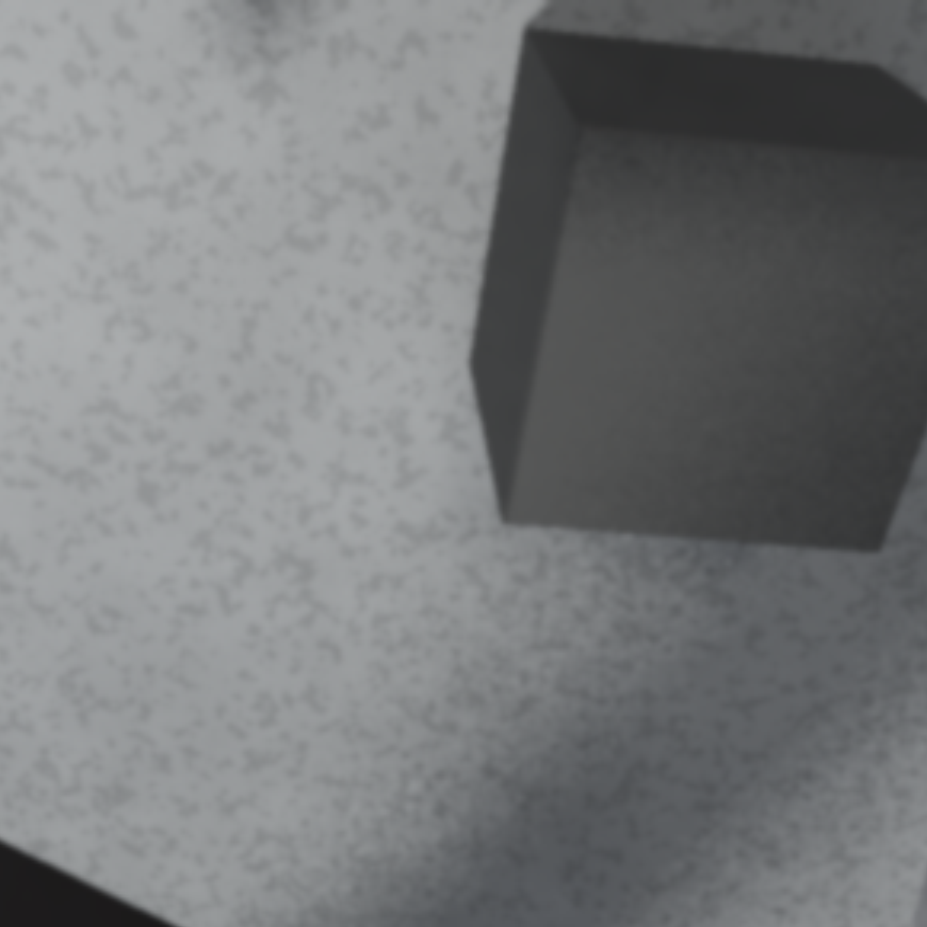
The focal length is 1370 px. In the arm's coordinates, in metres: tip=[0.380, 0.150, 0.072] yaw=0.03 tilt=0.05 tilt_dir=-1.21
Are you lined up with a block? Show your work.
Block: pixel (724, 289)
Going straight down, the gripper lands at: (340, 260)
Offset right in the image ≈ 0.053 m
Offset up in the image ≈ 0.016 m, after correcting for the viewing angle (in raw pixels, the point is below the landing spot)
Image right, in the arm's axes = (cos(yaw), sin(yaw)) = (cos(0.03), sin(0.03)) = (1.000, 0.030)
Image up, in the arm's axes = (-sin(yaw), cos(yaw)) = (-0.030, 1.000)
Move = offset right * image right + offset up * image up = 0.053 * (1.000, 0.030) + 0.016 * (-0.030, 1.000) = (0.053, 0.018) m
Goal = tip + move = (0.380, 0.150) + (0.053, 0.018) = (0.433, 0.168) m
Length of the move = sqrt(0.053^2 + 0.018^2) = 0.056 m
Lined up (within 0.02 m)? 0.056 >= 0.02, so no
